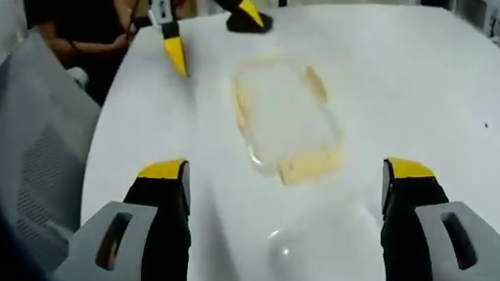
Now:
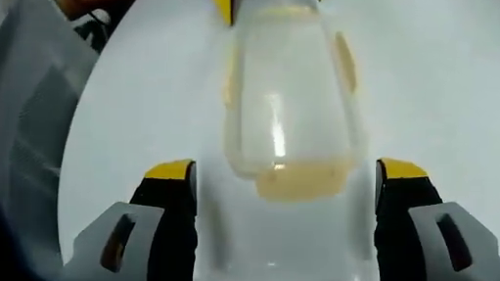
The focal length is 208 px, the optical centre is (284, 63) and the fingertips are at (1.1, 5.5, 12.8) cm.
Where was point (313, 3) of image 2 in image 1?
[280, 48]
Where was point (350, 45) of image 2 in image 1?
[317, 74]
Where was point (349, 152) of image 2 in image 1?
[335, 141]
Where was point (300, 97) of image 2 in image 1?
[290, 113]
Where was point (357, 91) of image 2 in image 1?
[330, 102]
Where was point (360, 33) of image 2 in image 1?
[325, 64]
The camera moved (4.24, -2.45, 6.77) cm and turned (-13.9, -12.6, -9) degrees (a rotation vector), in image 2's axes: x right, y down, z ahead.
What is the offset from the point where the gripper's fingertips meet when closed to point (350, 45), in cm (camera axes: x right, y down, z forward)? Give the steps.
Match in image 1: (317, 74)
Lens distortion: too large to triangulate
Depth ≈ 22.5 cm
Right of the camera ≈ 7.4 cm
Down from the camera ≈ -2.0 cm
From the fingertips = (right, down, depth) − fingertips = (7.4, -2.0, 22.5) − (1.1, 5.5, 12.8) = (6.3, -7.5, 9.7) cm
Between the fingers? no
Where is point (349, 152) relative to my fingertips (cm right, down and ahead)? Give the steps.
Match in image 1: (335, 141)
Lens distortion: significant, but it mostly cancels in the depth
Without the rotation = (335, 141) rotated by (13.9, 12.6, 9) degrees = (372, 101)
Parallax in y = 101 − 152 = -51 px
Pixels from centre = 101 − 63 = 38 px
Depth = (focal length × move down − pixels from centre × move ahead) / parallax = (208 × (-2.45) − 38 × 6.77) / (-51) = (-509.6 − 257.26) / (-51) = -766.86 / (-51) = 15.0 cm
Right of the camera ≈ 5.2 cm
Down from the camera ≈ 7.1 cm
From the fingertips = (right, down, depth) − fingertips = (5.2, 7.1, 15.0) − (1.1, 5.5, 12.8) = (4.1, 1.6, 2.2) cm
Between the fingers? no
